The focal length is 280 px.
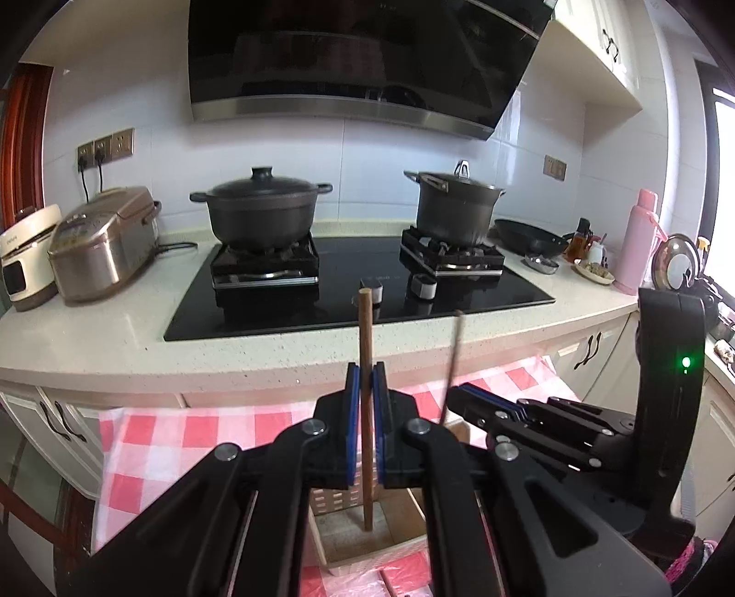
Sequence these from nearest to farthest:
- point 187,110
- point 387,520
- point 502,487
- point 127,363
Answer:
point 502,487
point 387,520
point 127,363
point 187,110

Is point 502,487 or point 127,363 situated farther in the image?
point 127,363

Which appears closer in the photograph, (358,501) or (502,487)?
(502,487)

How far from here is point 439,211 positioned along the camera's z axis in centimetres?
61.2

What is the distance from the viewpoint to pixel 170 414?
34.0 cm

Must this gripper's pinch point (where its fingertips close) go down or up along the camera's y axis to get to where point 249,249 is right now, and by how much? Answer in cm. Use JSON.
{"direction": "up", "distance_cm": 13.6}

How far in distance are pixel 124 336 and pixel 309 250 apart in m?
0.399

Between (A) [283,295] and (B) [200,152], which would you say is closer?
(A) [283,295]

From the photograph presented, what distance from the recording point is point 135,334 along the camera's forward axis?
0.355 metres

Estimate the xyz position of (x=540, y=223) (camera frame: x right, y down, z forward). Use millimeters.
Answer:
(821, -371, 1125)

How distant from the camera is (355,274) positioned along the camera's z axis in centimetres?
59.6

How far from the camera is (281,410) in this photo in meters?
0.390

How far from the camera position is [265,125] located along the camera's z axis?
67.1cm

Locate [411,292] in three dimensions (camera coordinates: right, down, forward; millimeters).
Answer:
(87, -19, 546)

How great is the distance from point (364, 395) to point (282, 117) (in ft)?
2.734

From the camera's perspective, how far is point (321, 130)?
28.56 inches

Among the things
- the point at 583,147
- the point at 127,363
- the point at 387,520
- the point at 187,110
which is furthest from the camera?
the point at 583,147

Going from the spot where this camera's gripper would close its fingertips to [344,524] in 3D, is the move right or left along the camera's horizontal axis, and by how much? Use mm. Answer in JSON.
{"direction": "left", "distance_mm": 23}

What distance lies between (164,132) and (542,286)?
1175 millimetres

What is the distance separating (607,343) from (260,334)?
3.569ft

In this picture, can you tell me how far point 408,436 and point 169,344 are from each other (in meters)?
0.411

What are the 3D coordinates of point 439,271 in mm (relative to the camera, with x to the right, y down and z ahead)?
(164, -69, 624)

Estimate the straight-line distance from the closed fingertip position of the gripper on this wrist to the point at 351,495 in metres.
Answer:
0.191

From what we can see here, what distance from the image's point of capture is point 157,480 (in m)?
0.240

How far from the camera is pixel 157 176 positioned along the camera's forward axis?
24.71 inches

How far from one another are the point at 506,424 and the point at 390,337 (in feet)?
0.969

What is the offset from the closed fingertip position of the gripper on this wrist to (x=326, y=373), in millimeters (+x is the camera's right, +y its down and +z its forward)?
(-53, 60, 236)
